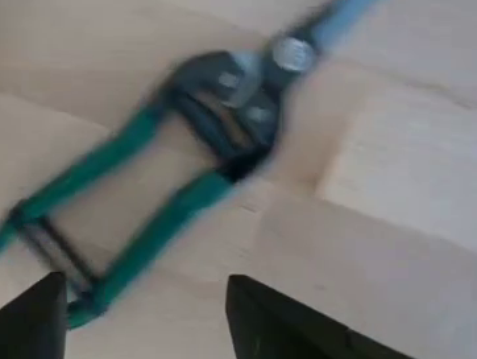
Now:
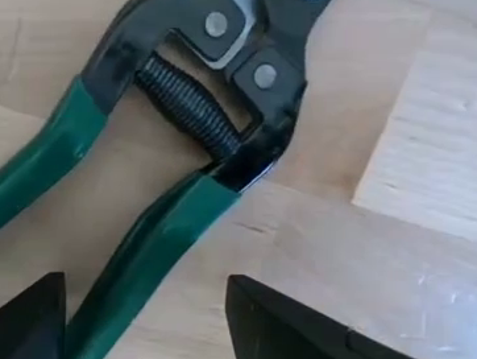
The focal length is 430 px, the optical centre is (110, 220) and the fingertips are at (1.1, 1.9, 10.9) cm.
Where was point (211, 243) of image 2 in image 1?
[217, 216]
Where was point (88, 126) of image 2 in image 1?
[143, 136]
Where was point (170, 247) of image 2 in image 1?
[187, 218]
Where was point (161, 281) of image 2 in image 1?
[180, 239]
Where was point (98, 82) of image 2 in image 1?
[153, 110]
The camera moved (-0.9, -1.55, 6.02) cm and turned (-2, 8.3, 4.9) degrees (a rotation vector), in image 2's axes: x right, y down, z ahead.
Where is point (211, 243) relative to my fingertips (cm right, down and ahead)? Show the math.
In image 1: (217, 216)
Lens distortion: small
Corrected for the turn = (217, 216) rotated by (2, -8.3, -4.9) degrees = (152, 195)
Shift in x = 152 - 211 = -59 px
Pixels from centre = 152 - 110 = 42 px
Depth = (focal length * move right - pixels from centre * move ahead) / shift = (430 * (-0.9) - 42 * 6.02) / (-59) = (-387 - 252.84) / (-59) = -639.84 / (-59) = 10.8 cm
Right of the camera = (x - centre x) * depth / focal length = (211 - 110) * 10.8 / 430 = 2.5 cm
Down from the camera = (y - centre y) * depth / focal length = (243 - 220) * 10.8 / 430 = 0.6 cm
From the fingertips = (right, down, depth) - fingertips = (2.5, 0.6, 10.8) - (1.1, 1.9, 10.9) = (1.4, -1.3, -0.1) cm
If I closed now, would that point be between the fingertips? maybe
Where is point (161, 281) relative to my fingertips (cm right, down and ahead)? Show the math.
In image 1: (180, 239)
Lens distortion: small
Corrected for the turn = (180, 239) rotated by (2, -8.3, -4.9) degrees = (118, 220)
Shift in y = 220 - 281 = -61 px
Pixels from centre = 220 - 220 = 0 px
Depth = (focal length * move down - pixels from centre * move ahead) / shift = (430 * (-1.55) - 0 * 6.02) / (-61) = (-666.5 - 0) / (-61) = -666.5 / (-61) = 10.9 cm
Right of the camera = (x - centre x) * depth / focal length = (161 - 110) * 10.9 / 430 = 1.3 cm
Down from the camera = (y - centre y) * depth / focal length = (281 - 220) * 10.9 / 430 = 1.5 cm
From the fingertips = (right, down, depth) - fingertips = (1.3, 1.5, 10.9) - (1.1, 1.9, 10.9) = (0.2, -0.4, 0.0) cm
If I closed now, would that point be between the fingertips? yes
